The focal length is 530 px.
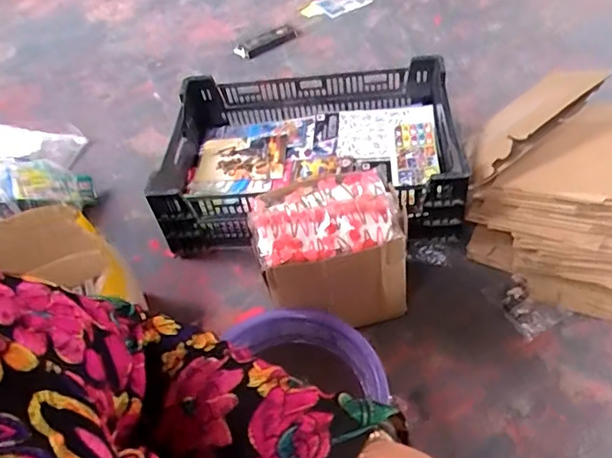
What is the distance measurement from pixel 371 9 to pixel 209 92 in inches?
30.09

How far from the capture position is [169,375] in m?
0.302

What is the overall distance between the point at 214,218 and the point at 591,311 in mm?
705

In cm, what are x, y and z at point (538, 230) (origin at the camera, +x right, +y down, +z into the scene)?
(39.8, 0.3, 90.5)

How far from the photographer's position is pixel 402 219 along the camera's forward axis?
82.4cm

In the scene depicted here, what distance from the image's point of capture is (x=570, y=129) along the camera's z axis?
36.10 inches

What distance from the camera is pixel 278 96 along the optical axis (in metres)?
1.257

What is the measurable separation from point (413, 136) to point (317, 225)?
446 millimetres

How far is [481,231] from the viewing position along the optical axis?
1029mm

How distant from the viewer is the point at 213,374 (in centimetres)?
29.5

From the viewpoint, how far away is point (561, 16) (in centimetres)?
145.6

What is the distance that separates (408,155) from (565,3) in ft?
2.565

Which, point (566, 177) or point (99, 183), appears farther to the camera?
point (99, 183)

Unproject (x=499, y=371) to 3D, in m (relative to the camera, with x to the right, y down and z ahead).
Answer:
(0.316, 0.233, 0.867)

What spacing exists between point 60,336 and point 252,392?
10.0 centimetres

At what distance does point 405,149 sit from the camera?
3.741ft

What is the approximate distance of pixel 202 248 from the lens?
1105 mm

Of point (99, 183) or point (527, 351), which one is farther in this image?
point (99, 183)

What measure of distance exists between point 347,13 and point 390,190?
1067 mm

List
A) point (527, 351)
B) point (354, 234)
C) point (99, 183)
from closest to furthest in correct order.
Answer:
point (354, 234) → point (527, 351) → point (99, 183)

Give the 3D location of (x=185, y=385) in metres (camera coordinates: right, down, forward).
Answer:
(-0.068, 0.088, 0.294)

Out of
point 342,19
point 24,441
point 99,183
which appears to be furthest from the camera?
point 342,19

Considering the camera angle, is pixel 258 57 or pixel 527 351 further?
pixel 258 57
